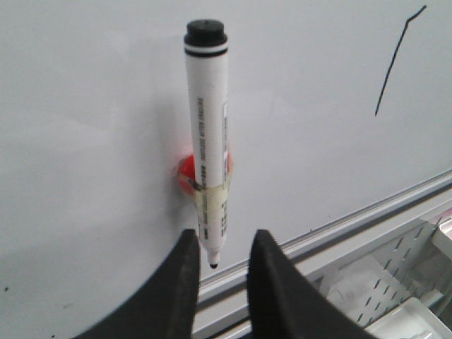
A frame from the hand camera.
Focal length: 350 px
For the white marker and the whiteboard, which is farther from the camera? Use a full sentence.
As for the white marker and the whiteboard, the farther away is the whiteboard.

